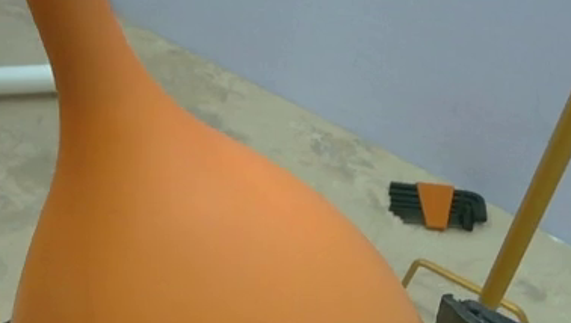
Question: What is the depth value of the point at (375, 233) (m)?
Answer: 0.507

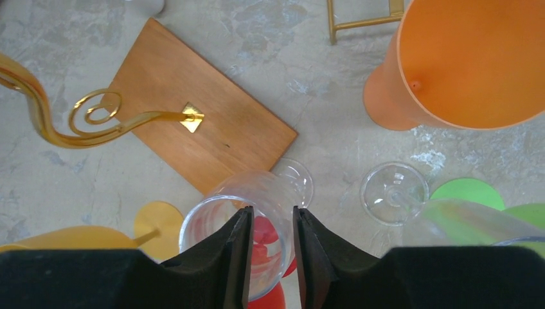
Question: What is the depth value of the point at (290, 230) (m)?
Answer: 0.146

